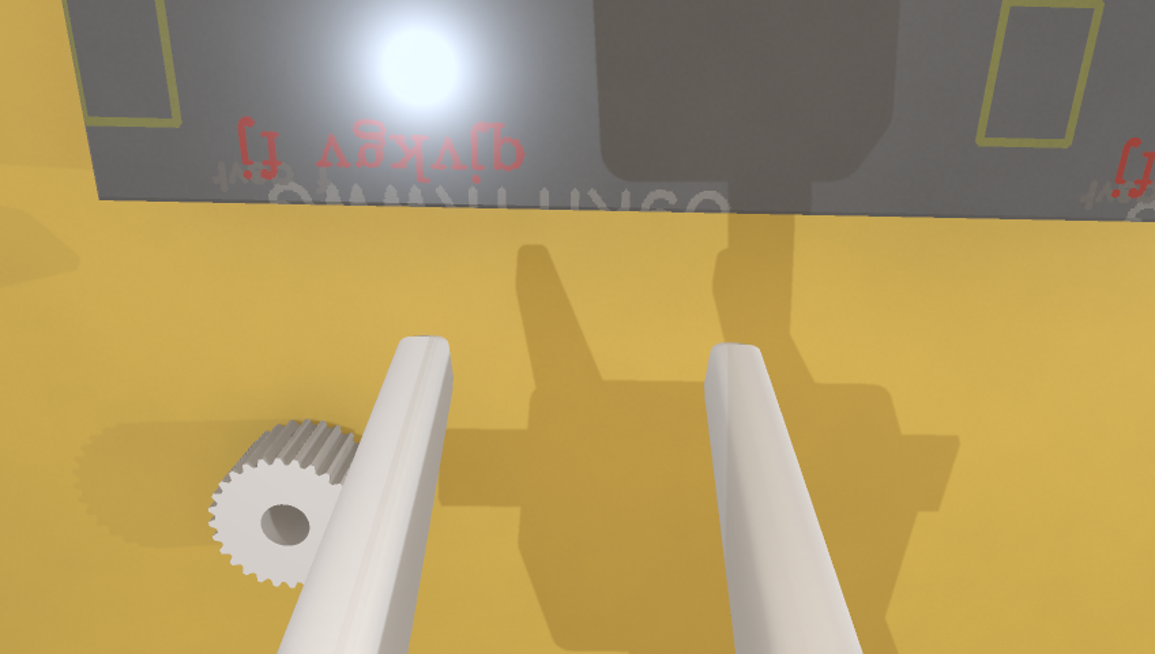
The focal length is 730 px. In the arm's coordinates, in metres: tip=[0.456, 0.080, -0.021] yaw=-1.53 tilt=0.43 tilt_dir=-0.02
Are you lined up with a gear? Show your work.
Gear: pixel (275, 477)
Where the gripper would land: (574, 260)
Offset right in the image ≈ -0.069 m
Offset up in the image ≈ -0.047 m
Image right, in the arm's axes = (cos(yaw), sin(yaw)) = (cos(-1.53), sin(-1.53)) = (0.041, -0.999)
Image up, in the arm's axes = (-sin(yaw), cos(yaw)) = (0.999, 0.041)
Move = offset right × image right + offset up × image up = -0.069 × (0.041, -0.999) + (-0.047) × (0.999, 0.041) = (-0.050, 0.067) m
Goal = tip + move = (0.456, 0.080) + (-0.050, 0.067) = (0.406, 0.147) m
Length of the move = √((-0.050)² + 0.067²) = 0.084 m
Lined up (within 0.02 m)? 0.084 ≥ 0.02, so no
